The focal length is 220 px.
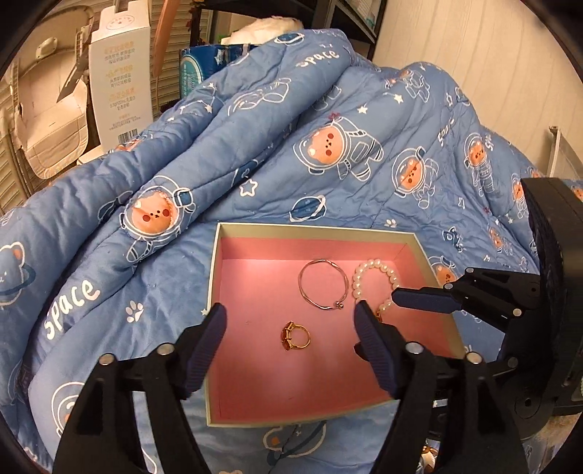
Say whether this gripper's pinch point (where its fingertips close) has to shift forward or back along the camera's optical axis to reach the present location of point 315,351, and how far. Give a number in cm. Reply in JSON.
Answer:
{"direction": "forward", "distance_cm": 3.7}

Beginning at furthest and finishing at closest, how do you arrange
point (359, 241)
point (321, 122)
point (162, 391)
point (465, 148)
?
point (465, 148) → point (321, 122) → point (359, 241) → point (162, 391)

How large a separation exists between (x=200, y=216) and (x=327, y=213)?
15.3cm

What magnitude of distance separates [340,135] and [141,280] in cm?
25.8

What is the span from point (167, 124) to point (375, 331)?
0.282 m

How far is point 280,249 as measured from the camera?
209 millimetres

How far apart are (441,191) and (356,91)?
216mm

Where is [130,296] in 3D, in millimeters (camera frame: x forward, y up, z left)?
(152, -44, 138)

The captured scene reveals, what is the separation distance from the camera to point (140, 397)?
10.4cm

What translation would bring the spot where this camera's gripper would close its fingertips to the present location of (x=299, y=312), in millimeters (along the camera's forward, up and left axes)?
(59, -23, -7)

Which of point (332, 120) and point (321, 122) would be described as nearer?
point (332, 120)

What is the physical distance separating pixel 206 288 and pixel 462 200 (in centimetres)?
45.2

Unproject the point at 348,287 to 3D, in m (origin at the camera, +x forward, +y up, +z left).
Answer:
(0.213, -0.041, -0.057)

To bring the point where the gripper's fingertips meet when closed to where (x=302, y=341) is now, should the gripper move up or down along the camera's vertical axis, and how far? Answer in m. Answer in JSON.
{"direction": "down", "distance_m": 0.044}

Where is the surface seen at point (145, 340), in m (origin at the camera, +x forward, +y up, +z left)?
(0.136, -0.074, 0.114)

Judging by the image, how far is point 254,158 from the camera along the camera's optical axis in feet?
0.742

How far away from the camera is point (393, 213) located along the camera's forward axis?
296 mm

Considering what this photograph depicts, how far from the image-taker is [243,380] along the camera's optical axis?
14.3cm

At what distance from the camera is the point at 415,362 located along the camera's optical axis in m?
0.064

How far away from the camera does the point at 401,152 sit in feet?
0.868

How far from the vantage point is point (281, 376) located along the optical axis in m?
0.150

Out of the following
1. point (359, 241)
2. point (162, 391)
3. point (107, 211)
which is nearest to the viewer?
point (162, 391)

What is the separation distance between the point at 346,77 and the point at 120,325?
0.408m

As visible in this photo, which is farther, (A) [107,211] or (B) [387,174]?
(B) [387,174]

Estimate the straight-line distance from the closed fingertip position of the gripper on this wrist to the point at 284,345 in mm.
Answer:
58

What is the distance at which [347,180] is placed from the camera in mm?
274

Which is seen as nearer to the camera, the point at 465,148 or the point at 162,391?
the point at 162,391
